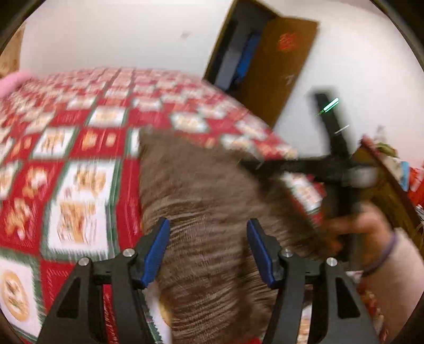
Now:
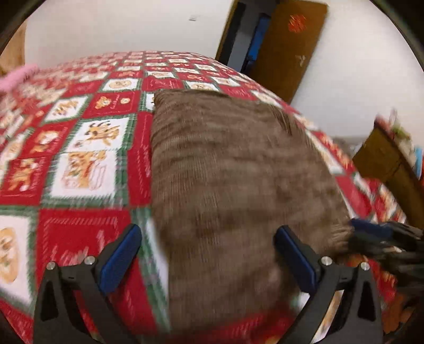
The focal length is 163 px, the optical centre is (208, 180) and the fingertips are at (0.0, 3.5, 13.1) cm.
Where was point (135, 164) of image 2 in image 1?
[124, 219]
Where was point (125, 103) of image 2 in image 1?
[111, 143]
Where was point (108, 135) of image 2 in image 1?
[95, 185]
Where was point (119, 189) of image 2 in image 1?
[111, 246]
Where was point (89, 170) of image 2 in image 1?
[81, 224]
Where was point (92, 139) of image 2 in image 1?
[80, 188]
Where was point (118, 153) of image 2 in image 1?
[106, 206]
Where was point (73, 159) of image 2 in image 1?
[64, 209]
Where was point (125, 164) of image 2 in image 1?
[114, 219]
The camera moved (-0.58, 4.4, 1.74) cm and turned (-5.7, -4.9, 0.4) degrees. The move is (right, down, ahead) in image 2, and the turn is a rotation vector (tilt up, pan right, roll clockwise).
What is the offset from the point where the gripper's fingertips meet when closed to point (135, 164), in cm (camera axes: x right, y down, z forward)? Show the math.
Match in image 1: (124, 219)
Lens distortion: too large to triangulate
Estimated depth ≈ 15.2 cm
Right of the camera ≈ -7.3 cm
Down from the camera ≈ -1.6 cm
Offset = (right, down, depth) − fingertips = (-7.3, -1.6, 15.2) − (0.0, 3.5, 13.1) = (-7.3, -5.1, 2.1) cm
Between the fingers? no
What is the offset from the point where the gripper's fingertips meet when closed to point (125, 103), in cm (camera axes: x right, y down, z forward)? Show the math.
Match in image 1: (111, 143)
Lens distortion: too large to triangulate
Estimated depth ≈ 23.3 cm
Right of the camera ≈ -14.4 cm
Down from the camera ≈ -13.3 cm
Offset = (right, down, depth) − fingertips = (-14.4, -13.3, 23.3) − (0.0, 3.5, 13.1) = (-14.4, -16.8, 10.2) cm
Between the fingers? no
